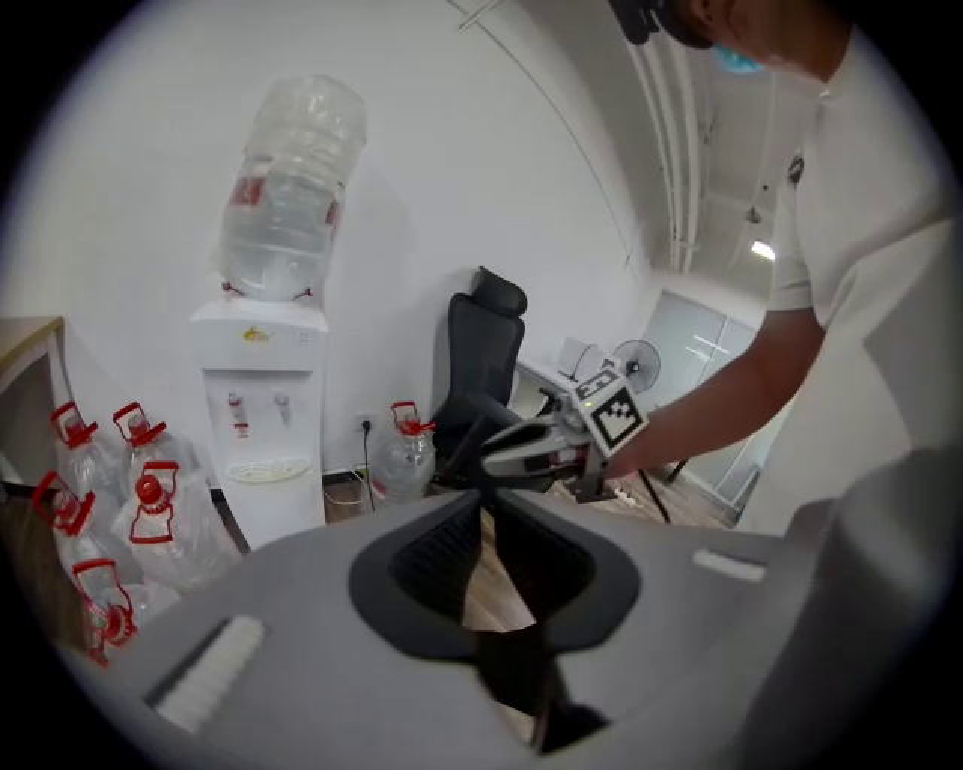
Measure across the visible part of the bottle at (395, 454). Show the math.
Real size ≈ 23.0 cm
Endpoints: (373, 454), (434, 454)
Size in pixels = 434 - 373 = 61 px
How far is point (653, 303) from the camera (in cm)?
283.6
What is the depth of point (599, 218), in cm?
136.2
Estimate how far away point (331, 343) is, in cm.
68.9
